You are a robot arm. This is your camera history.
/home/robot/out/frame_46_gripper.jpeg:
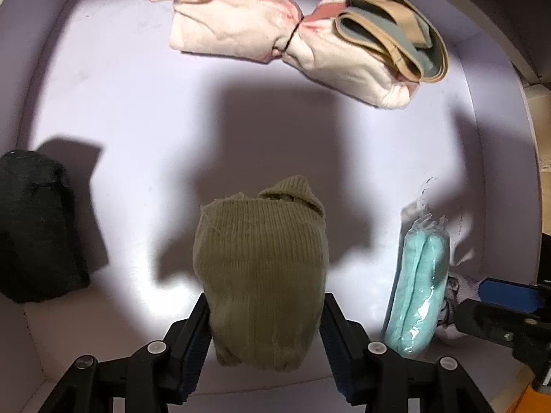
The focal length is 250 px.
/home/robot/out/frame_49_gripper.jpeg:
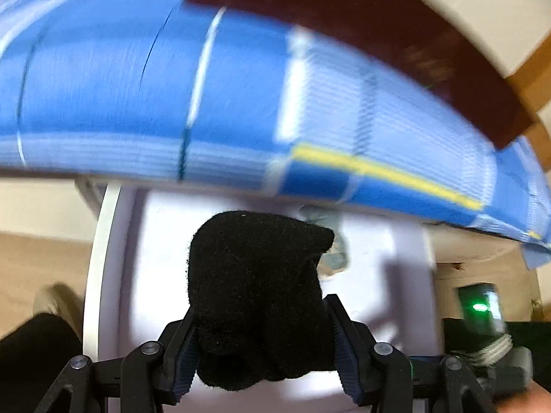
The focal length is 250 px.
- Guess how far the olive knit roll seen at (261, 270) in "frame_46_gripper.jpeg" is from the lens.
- 9.9 cm
